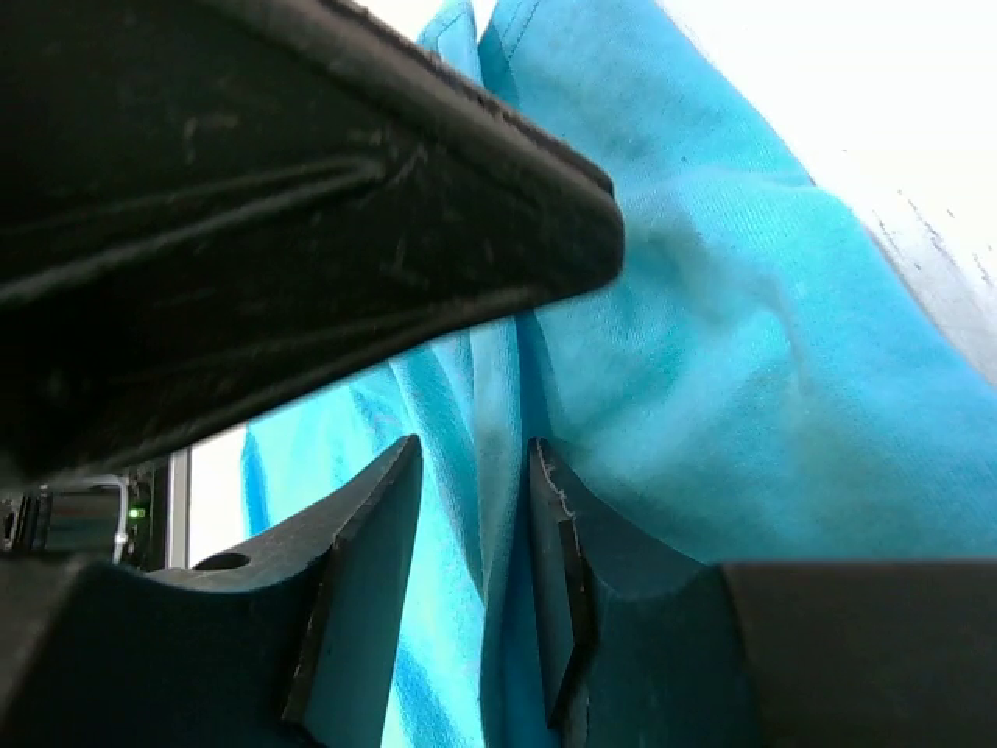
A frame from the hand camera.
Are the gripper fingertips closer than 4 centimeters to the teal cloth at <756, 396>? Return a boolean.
False
